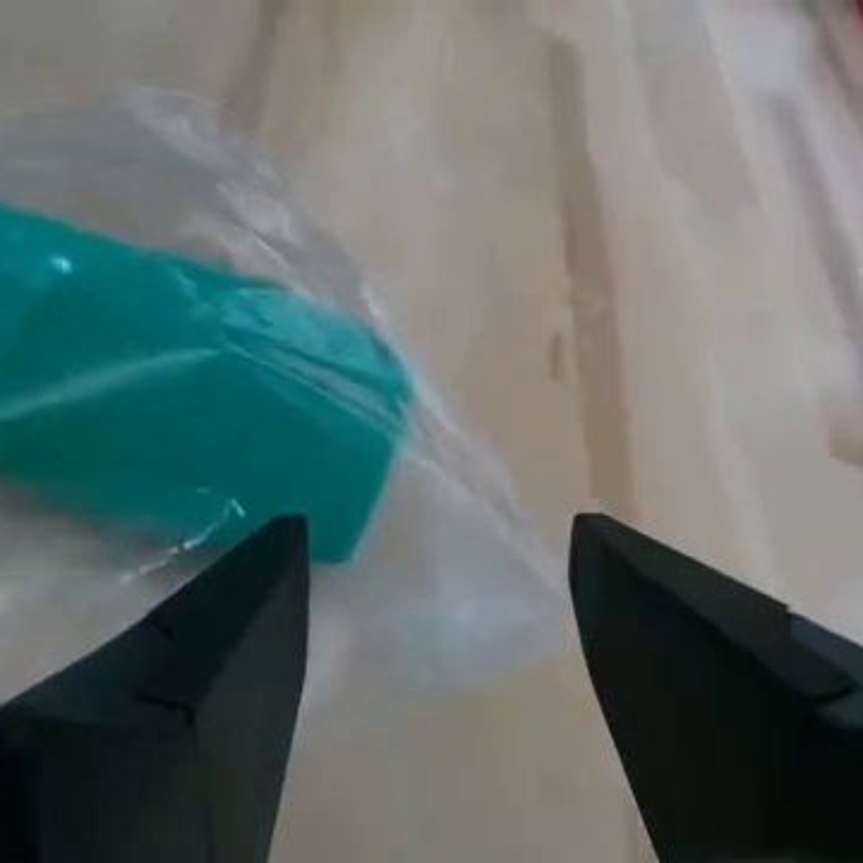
* **fingertips to the teal-green ribbed cloth bandage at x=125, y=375 along approach axis:** 0.031 m
* **pre-approach end effector alignment for the teal-green ribbed cloth bandage:** left by 0.052 m, up by 0.018 m
